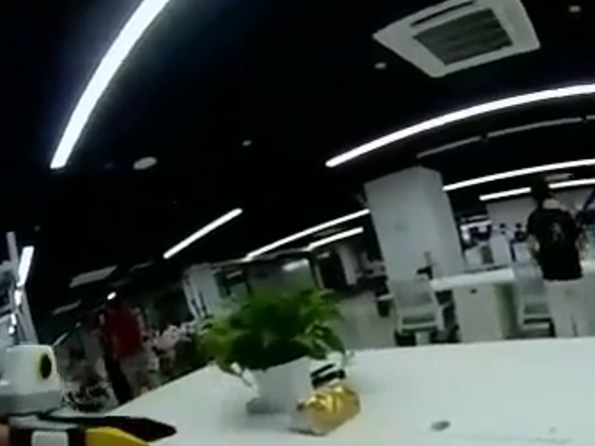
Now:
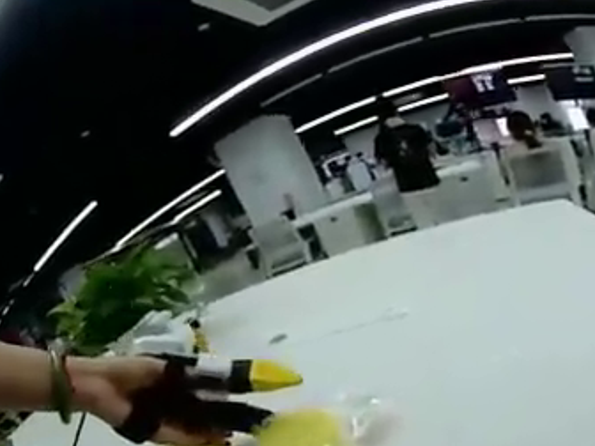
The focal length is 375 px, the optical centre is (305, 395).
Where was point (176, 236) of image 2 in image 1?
[306, 262]
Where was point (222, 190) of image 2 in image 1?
[363, 229]
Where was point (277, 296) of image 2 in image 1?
[430, 371]
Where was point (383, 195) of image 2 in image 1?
[526, 277]
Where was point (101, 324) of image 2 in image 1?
[258, 352]
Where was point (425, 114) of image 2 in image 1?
[568, 194]
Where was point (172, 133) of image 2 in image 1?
[328, 163]
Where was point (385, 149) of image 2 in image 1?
[537, 230]
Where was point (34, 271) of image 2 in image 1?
[163, 258]
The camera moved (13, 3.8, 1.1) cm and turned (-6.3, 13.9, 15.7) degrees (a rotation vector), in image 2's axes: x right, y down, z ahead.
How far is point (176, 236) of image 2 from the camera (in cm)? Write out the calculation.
Same point in image 1: (306, 262)
Lens distortion: too large to triangulate
Depth ≈ 505.5 cm
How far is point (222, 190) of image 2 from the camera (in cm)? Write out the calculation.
Same point in image 1: (363, 229)
Lens distortion: too large to triangulate
Depth ≈ 491.4 cm
